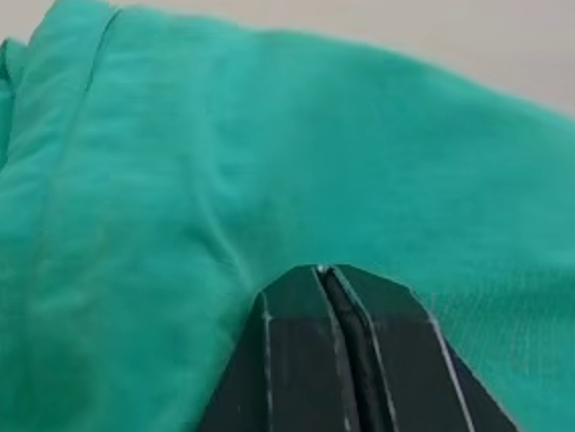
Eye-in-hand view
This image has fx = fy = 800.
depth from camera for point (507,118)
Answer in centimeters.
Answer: 12.8
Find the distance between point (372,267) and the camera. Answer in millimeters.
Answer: 108
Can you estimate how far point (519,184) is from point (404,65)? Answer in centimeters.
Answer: 2.7
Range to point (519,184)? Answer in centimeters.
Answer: 12.1
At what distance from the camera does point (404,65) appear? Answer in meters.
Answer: 0.131
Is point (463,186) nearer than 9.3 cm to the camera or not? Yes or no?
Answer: no
